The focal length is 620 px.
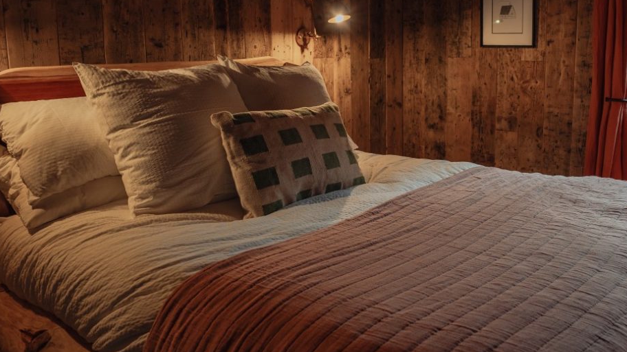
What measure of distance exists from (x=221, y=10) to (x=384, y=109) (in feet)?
4.88

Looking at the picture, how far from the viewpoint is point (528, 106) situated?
364 cm

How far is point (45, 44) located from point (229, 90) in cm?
73

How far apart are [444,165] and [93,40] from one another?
1.51 meters

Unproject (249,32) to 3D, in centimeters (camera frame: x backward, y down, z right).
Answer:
(-314, -73, -32)

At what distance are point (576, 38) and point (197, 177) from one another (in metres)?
2.42

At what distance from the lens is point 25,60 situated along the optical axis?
93.1 inches

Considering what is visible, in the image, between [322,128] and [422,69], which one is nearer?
[322,128]

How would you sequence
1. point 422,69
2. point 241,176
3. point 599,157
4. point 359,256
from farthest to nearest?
point 422,69
point 599,157
point 241,176
point 359,256

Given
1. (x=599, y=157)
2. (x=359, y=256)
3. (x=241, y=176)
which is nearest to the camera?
(x=359, y=256)

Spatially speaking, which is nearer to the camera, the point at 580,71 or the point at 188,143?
the point at 188,143

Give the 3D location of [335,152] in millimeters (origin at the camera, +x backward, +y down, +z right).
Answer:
(-2253, -86, 84)

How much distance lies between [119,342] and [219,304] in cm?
31

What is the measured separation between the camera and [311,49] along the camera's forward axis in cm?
352

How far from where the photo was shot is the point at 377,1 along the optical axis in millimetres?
3893

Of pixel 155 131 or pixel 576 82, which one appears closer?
pixel 155 131

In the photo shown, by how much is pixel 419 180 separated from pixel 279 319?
1187 millimetres

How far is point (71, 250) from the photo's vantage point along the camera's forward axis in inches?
69.9

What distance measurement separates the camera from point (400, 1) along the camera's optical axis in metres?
4.02

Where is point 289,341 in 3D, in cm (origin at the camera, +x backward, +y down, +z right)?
(-119, 31, -4)

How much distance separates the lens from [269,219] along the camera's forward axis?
1.89 metres

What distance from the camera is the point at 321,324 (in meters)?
1.20

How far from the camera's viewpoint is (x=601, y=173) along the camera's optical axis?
327cm
